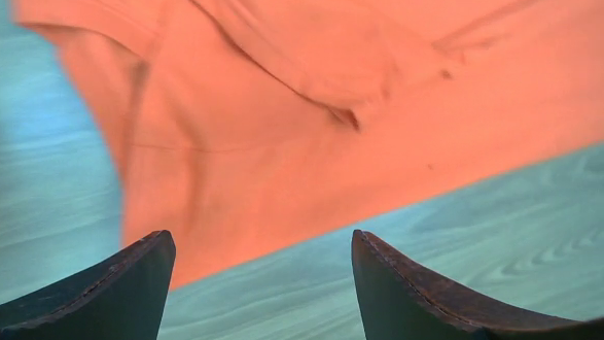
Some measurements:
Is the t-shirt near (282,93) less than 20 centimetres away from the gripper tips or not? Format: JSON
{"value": true}
